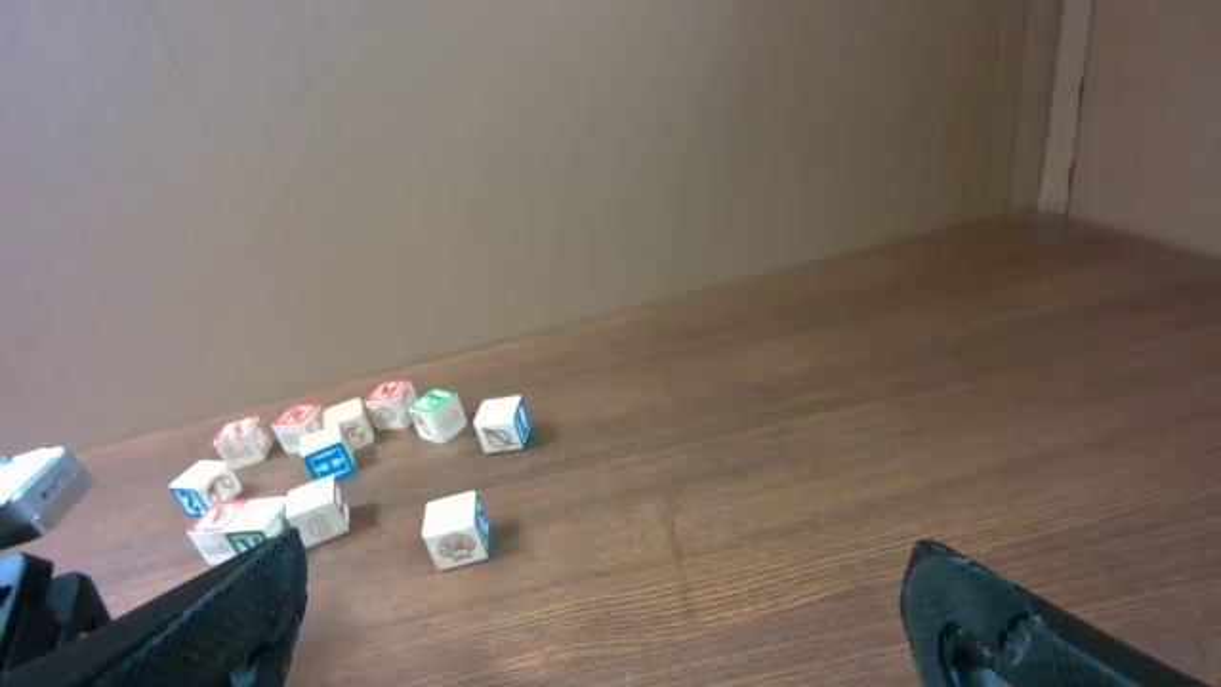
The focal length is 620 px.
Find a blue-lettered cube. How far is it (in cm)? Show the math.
Position in the image: (502, 418)
Edges: (476, 428), (529, 421)
Size in pixels = √((529 − 476)² + (428 − 421)²) = 53 px
Physical size ≈ 3.8 cm
Depth = focal length × physical size / size in pixels = 620 × 3.8 / 53 = 44.5 cm
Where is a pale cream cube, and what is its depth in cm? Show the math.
Position in the image: (319, 516)
Edges: (307, 485), (328, 538)
Size in pixels = √((328 − 307)² + (538 − 485)²) = 57 px
Physical size ≈ 3.8 cm
Depth = focal length × physical size / size in pixels = 620 × 3.8 / 57 = 41.3 cm
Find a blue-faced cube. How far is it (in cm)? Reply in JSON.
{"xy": [205, 485], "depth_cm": 45.4}
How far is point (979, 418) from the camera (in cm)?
37.8
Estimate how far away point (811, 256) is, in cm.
64.6
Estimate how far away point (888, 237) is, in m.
0.649
